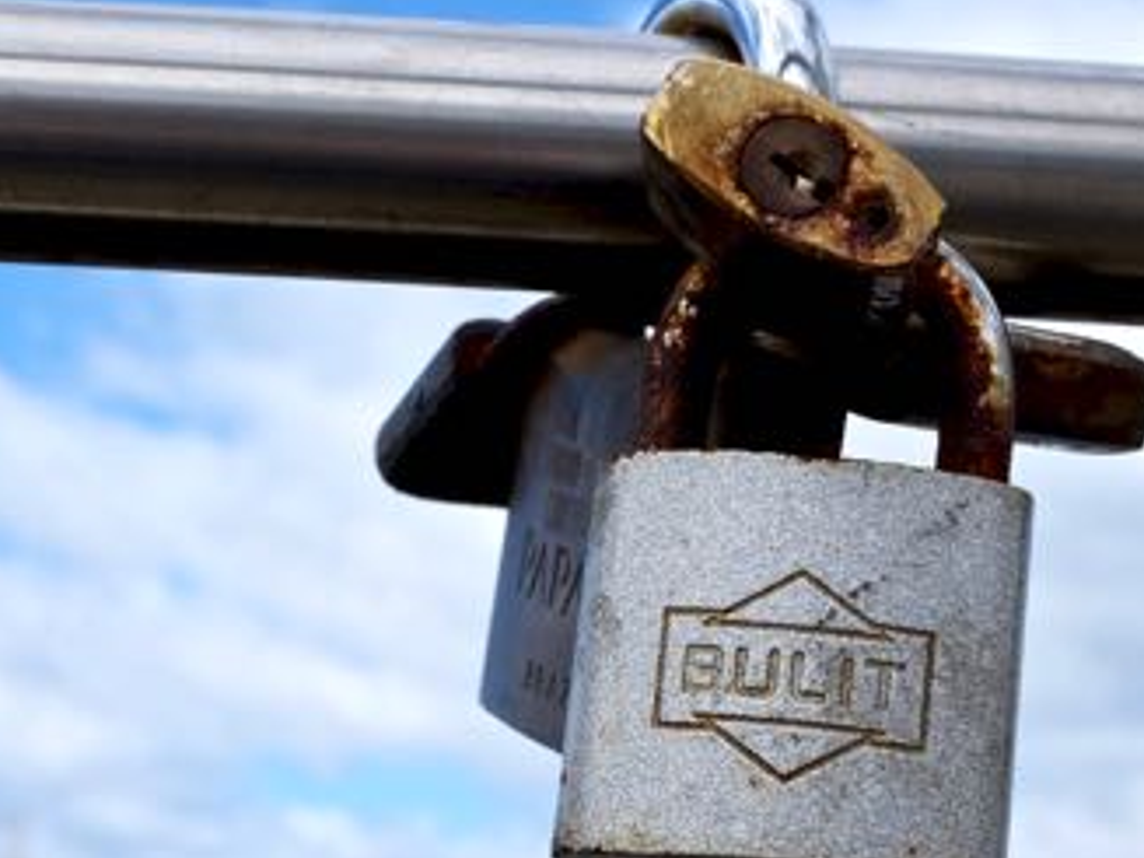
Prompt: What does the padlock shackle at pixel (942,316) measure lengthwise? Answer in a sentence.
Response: A ruler laid along the padlock shackle at pixel (942,316) would read about 40 millimeters.

